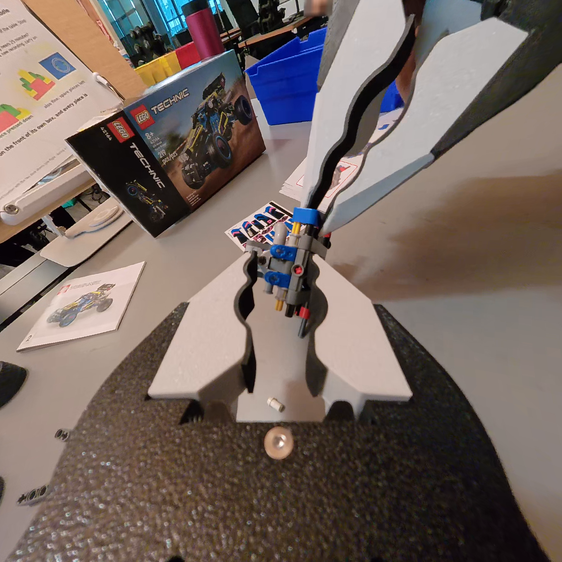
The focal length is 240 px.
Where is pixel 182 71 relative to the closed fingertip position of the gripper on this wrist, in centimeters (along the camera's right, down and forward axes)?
(-13.9, -28.0, 17.9)

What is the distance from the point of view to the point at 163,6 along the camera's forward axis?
15.910 ft

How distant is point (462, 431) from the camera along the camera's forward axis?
56mm

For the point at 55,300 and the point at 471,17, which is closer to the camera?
the point at 471,17

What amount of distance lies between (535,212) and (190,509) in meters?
0.290

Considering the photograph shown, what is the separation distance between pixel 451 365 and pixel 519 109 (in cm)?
36.0

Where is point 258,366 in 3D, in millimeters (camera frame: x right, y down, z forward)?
(-17, 66, 182)

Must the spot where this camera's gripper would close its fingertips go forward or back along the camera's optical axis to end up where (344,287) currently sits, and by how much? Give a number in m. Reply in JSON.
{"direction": "back", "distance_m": 0.049}

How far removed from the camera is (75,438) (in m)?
0.054

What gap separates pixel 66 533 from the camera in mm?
39

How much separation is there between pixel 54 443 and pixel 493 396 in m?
0.312

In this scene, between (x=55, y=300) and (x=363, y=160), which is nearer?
(x=363, y=160)

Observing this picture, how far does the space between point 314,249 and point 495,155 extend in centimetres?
26.5

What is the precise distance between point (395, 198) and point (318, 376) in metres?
0.248

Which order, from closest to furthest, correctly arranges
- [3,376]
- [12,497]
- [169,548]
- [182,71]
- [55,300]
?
1. [169,548]
2. [12,497]
3. [3,376]
4. [55,300]
5. [182,71]

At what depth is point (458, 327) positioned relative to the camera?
158mm

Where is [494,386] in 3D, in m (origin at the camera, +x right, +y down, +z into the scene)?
(0.121, 0.059, 0.133)

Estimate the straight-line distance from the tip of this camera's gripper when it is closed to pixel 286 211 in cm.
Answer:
16.6

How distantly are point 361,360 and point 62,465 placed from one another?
2.98 inches

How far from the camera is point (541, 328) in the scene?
0.471 ft

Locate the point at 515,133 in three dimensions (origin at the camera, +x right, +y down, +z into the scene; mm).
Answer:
(265, -167, 266)

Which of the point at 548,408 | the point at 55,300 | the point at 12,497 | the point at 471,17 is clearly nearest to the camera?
the point at 471,17

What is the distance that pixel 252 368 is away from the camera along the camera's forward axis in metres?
0.079

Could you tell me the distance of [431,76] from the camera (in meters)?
0.093

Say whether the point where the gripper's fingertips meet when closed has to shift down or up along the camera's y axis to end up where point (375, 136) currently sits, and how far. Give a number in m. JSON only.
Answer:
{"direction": "up", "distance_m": 0.191}

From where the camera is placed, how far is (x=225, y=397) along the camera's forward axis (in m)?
0.069

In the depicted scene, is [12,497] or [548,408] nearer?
[548,408]
